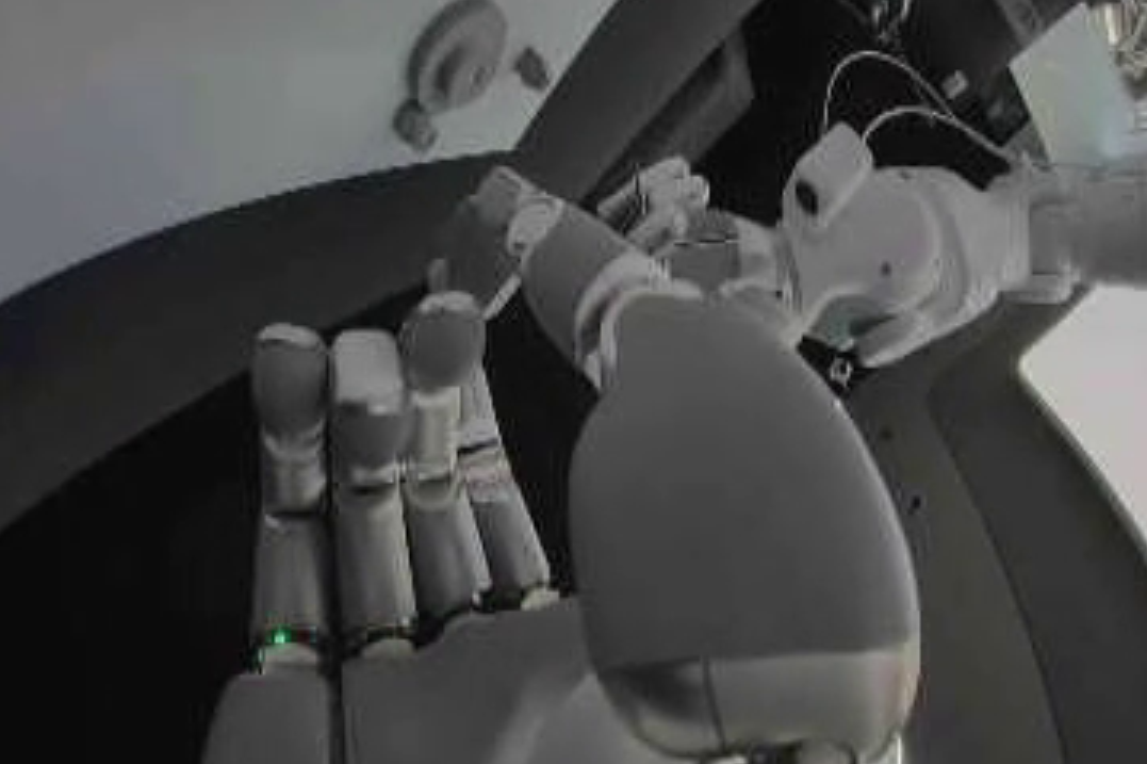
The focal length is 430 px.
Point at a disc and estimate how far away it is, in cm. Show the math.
Pixel: (461, 65)
Edge pixels: (415, 99), (501, 13)
Span in pixels = √((501 - 415)² + (99 - 13)²) = 122 px
Real span ≈ 5.8 cm
Depth = focal length · real span / span in pixels = 430 · 5.8 / 122 = 20.4 cm
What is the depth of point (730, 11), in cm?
53.1
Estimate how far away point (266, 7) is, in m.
0.112
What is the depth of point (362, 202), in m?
0.272
